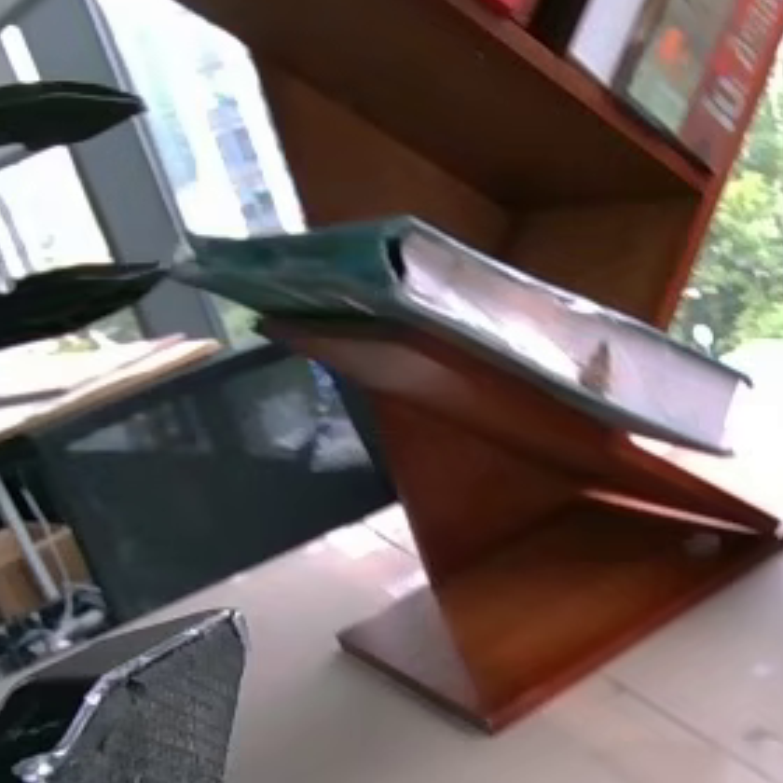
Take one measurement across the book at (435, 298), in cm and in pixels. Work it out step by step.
True span ~ 20.5 cm
Edge pixels: (250, 238), (734, 395)
Apparent span = sqrt((734 - 250)**2 + (395 - 238)**2) = 509 px
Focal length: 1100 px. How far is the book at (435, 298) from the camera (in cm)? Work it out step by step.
Distance = focal length * true span / apparent span = 1100 * 20.5 / 509 = 44.3 cm
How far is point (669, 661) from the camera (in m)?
0.452
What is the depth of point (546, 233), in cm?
55.9
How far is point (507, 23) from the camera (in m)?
0.401
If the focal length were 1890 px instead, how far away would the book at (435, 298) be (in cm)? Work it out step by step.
Distance = focal length * true span / apparent span = 1890 * 20.5 / 509 = 76.1 cm
